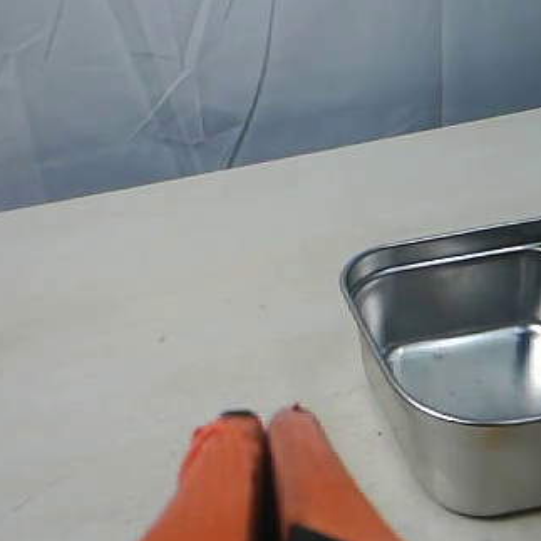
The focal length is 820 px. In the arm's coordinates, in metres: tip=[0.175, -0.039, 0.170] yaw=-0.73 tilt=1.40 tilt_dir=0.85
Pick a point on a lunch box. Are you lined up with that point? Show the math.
Lunch box: pixel (526, 468)
Going straight down, the gripper lands: below the image
Offset right in the image ≈ 0.099 m
Offset up in the image ≈ 0.150 m
Image right, in the arm's axes = (cos(yaw), sin(yaw)) = (cos(-0.73), sin(-0.73)) = (0.745, -0.667)
Image up, in the arm's axes = (-sin(yaw), cos(yaw)) = (0.667, 0.745)
Move = offset right × image right + offset up × image up = 0.099 × (0.745, -0.667) + 0.150 × (0.667, 0.745) = (0.174, 0.046) m
New position = tip + move = (0.175, -0.039) + (0.174, 0.046) = (0.349, 0.007) m
Distance to move = √(0.174² + 0.046²) = 0.180 m
Lined up (within 0.02 m)? 0.180 ≥ 0.02, so no
